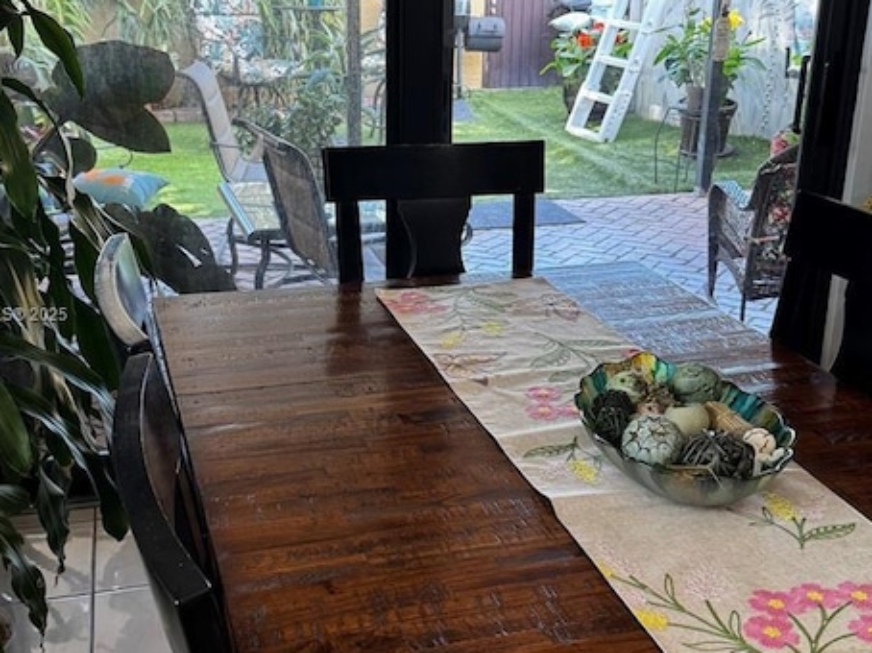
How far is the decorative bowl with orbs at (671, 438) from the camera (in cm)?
137.3
